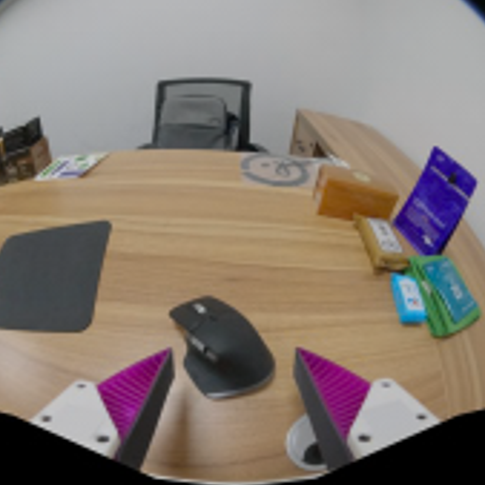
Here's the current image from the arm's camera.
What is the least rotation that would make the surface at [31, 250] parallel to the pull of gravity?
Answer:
89 deg
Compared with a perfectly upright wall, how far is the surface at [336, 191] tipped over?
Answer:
2 deg
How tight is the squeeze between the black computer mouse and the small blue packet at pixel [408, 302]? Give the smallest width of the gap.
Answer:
194 millimetres
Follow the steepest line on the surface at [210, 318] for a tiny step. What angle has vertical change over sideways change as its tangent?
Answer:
21 deg
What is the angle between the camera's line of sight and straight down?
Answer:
48 deg
